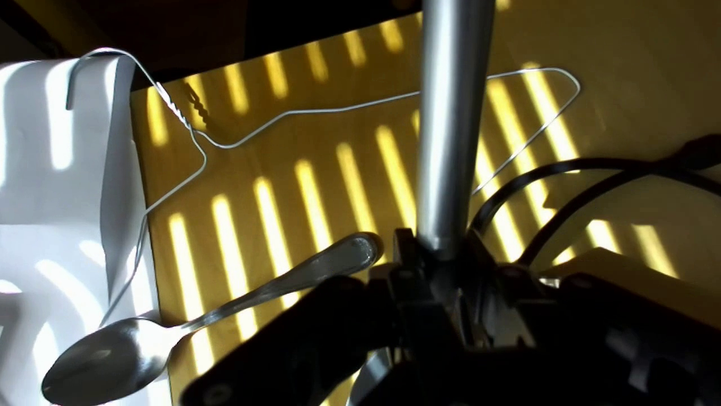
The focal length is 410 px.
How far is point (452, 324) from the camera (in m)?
0.10
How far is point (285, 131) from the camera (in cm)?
27.4
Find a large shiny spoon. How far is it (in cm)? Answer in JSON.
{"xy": [114, 361], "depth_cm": 23.0}
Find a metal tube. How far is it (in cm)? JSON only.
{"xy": [457, 18], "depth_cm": 11.1}
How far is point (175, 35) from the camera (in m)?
1.09
